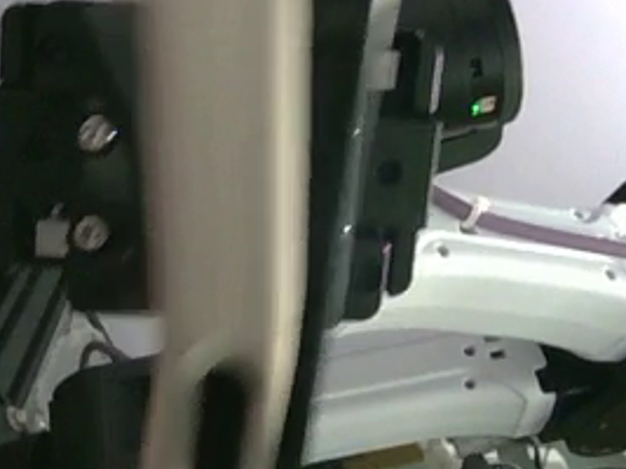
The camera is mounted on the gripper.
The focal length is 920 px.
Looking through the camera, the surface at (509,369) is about 48.7 cm away.
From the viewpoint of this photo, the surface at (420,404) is 48.3 cm away.
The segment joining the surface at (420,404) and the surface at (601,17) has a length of 39.6 cm.
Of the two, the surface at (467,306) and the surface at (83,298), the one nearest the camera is the surface at (83,298).
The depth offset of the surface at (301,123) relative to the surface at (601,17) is -66.0 cm.
